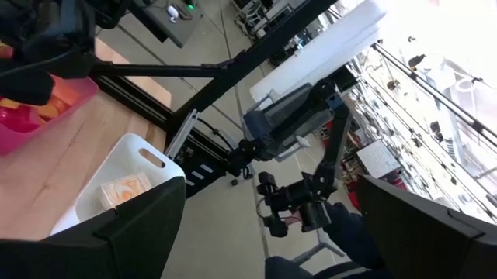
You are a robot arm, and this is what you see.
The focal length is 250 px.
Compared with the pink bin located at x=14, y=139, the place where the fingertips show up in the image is lower.
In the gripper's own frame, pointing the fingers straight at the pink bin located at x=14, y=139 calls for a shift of 31.4 cm left and 5.1 cm down.
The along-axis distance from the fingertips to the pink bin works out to 20.3 cm.
